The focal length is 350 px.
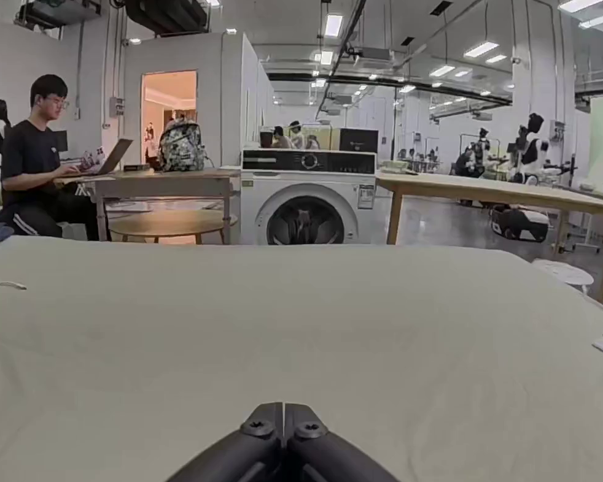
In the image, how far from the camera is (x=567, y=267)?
133.1 cm

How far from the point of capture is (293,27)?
300.41 inches

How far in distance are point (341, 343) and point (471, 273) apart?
504 mm

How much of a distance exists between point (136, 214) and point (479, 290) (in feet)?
6.25

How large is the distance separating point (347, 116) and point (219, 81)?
3.22 metres

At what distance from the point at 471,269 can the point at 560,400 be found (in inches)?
21.30

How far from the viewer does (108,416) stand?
1.043ft

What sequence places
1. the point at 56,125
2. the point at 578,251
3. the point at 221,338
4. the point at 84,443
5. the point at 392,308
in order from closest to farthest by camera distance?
the point at 84,443
the point at 221,338
the point at 392,308
the point at 578,251
the point at 56,125

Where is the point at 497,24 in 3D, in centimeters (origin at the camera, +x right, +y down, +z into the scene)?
(424.6, -464.0, 582.3)

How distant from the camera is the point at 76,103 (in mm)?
5157

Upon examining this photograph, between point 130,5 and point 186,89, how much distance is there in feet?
7.18

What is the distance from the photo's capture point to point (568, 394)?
14.22 inches

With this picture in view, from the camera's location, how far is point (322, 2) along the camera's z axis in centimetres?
731.6

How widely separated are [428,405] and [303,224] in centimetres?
128.9

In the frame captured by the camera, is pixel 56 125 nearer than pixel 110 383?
No

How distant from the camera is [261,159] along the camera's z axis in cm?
146.6

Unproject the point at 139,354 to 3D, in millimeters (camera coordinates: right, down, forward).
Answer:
(-229, 160, 442)

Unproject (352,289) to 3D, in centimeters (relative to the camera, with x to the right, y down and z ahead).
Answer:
(10.6, 9.9, 71.5)

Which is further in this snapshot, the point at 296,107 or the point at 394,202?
the point at 296,107

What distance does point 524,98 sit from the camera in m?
5.40

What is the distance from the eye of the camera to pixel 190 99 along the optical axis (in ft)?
21.16

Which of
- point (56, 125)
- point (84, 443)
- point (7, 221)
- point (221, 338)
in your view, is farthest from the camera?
point (56, 125)
